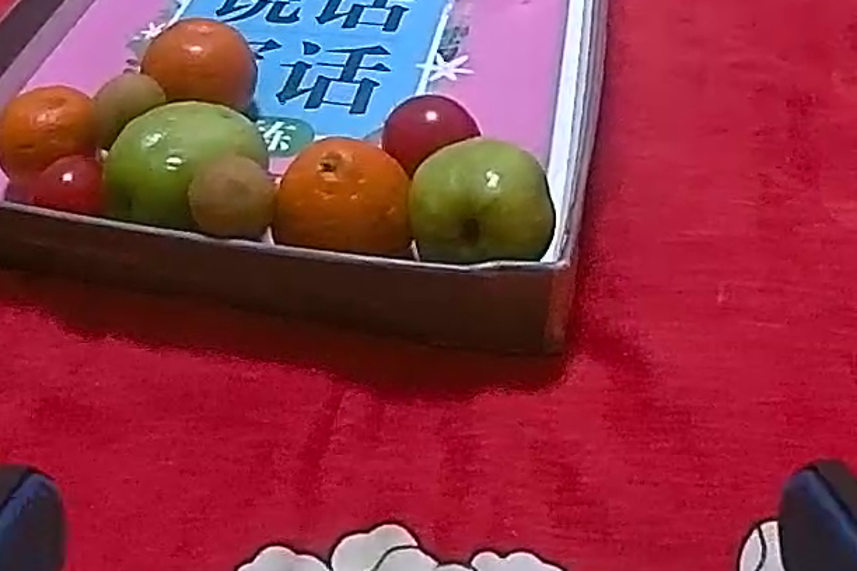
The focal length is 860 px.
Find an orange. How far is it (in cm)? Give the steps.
Location: (339, 199)
Edge pixels: (277, 189), (408, 201)
Span in the image = √((408 − 277)² + (201 − 189)²) = 132 px
True span ≈ 3.5 cm
Depth = focal length × true span ÷ span in the image = 860 × 3.5 ÷ 132 = 22.8 cm
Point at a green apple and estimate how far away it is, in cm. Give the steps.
Location: (479, 199)
Edge pixels: (409, 203), (550, 196)
Span in the image = √((550 − 409)² + (203 − 196)²) = 141 px
True span ≈ 3.6 cm
Depth = focal length × true span ÷ span in the image = 860 × 3.6 ÷ 141 = 22.0 cm
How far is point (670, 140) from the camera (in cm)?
28.6
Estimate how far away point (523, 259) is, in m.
0.22
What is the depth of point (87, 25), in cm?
35.3
